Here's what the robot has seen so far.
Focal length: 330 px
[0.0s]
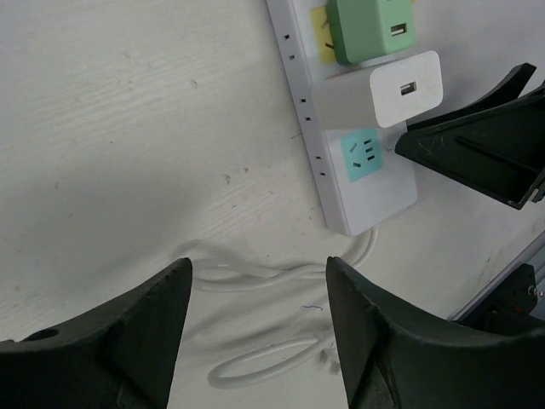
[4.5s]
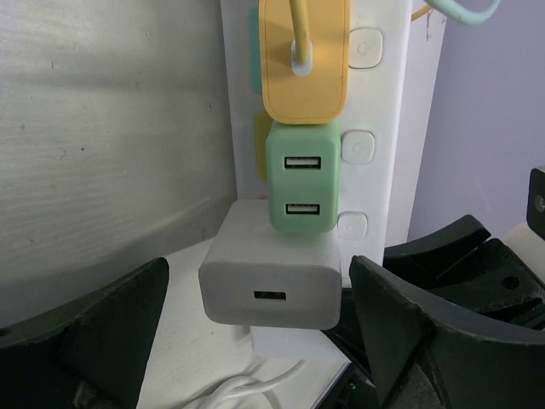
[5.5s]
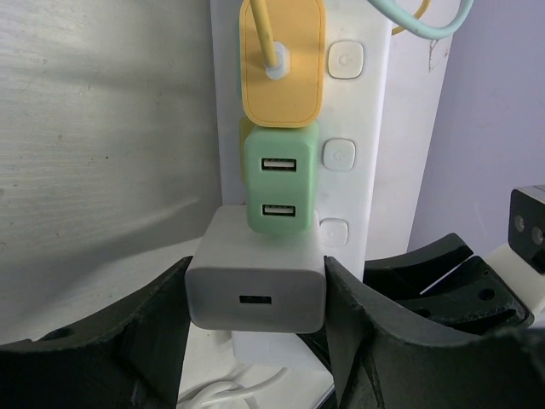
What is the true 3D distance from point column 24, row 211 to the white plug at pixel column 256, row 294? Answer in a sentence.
distance from point column 24, row 211 to the white plug at pixel column 256, row 294 is roughly 9 centimetres

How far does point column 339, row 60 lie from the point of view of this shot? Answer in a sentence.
The estimated depth of point column 339, row 60 from the camera is 14 centimetres.

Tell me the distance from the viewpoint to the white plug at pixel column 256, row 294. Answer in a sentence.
From the viewpoint of this photo, the white plug at pixel column 256, row 294 is 12 centimetres away.

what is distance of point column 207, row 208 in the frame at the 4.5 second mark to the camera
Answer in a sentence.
Point column 207, row 208 in the frame at the 4.5 second mark has a depth from the camera of 18 centimetres.

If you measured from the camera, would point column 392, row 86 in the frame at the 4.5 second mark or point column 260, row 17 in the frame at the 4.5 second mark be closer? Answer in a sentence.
Looking at point column 392, row 86 in the frame at the 4.5 second mark and point column 260, row 17 in the frame at the 4.5 second mark, what sits nearer the lens is point column 260, row 17 in the frame at the 4.5 second mark.

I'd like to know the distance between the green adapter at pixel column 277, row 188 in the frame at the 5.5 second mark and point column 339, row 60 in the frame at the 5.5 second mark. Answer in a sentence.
The vector from the green adapter at pixel column 277, row 188 in the frame at the 5.5 second mark to point column 339, row 60 in the frame at the 5.5 second mark has a length of 6 centimetres.

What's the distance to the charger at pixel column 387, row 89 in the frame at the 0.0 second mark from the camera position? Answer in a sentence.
The charger at pixel column 387, row 89 in the frame at the 0.0 second mark is at a depth of 18 centimetres.

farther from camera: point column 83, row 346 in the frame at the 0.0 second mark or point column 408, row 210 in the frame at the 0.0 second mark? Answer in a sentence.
Between point column 408, row 210 in the frame at the 0.0 second mark and point column 83, row 346 in the frame at the 0.0 second mark, the one that lies farther from the camera is point column 408, row 210 in the frame at the 0.0 second mark.

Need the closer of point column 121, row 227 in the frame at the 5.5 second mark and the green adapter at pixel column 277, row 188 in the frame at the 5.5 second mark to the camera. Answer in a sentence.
Between point column 121, row 227 in the frame at the 5.5 second mark and the green adapter at pixel column 277, row 188 in the frame at the 5.5 second mark, the lens is nearest to the green adapter at pixel column 277, row 188 in the frame at the 5.5 second mark.

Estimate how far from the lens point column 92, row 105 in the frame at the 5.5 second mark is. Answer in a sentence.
Along the camera's viewing axis, point column 92, row 105 in the frame at the 5.5 second mark is 13 centimetres out.

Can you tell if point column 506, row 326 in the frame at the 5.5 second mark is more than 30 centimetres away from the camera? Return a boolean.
False

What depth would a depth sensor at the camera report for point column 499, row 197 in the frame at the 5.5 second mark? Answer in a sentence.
Point column 499, row 197 in the frame at the 5.5 second mark is at a depth of 55 centimetres.

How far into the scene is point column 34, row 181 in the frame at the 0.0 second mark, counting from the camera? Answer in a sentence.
The photo places point column 34, row 181 in the frame at the 0.0 second mark at a depth of 18 centimetres.

